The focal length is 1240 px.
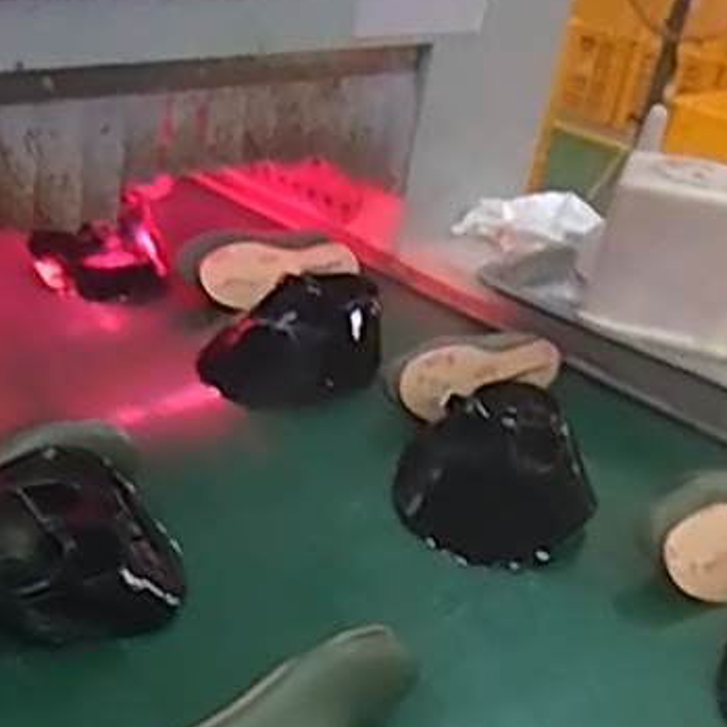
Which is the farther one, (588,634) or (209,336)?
(209,336)

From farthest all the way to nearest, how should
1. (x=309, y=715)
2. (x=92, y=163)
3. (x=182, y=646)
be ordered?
(x=92, y=163), (x=182, y=646), (x=309, y=715)

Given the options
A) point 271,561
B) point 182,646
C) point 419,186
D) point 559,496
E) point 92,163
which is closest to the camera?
point 182,646

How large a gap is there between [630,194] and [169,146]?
1.523 ft

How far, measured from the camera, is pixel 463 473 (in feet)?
3.612

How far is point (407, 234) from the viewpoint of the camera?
1543 millimetres

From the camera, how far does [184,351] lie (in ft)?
4.632

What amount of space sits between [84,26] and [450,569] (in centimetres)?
57.9

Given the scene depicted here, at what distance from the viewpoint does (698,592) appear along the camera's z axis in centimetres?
98.8

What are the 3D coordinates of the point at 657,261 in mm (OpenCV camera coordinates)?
(294, -100, 1317)

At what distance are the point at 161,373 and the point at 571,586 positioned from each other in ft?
1.983

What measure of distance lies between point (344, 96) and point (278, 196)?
0.878 feet

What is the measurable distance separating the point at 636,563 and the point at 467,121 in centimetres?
67.4

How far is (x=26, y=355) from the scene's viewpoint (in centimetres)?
142.1

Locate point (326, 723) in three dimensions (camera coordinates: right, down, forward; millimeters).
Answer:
(-21, 213, 720)

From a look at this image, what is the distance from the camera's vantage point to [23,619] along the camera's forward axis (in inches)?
31.90

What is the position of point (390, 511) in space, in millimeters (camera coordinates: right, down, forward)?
(23, 125, 1049)

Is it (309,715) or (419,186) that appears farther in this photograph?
(419,186)

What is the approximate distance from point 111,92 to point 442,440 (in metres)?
0.457

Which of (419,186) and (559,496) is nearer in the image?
(559,496)

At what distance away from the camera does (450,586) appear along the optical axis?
0.967 meters

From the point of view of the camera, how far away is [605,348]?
4.441 feet

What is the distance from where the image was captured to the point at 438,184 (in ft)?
5.060
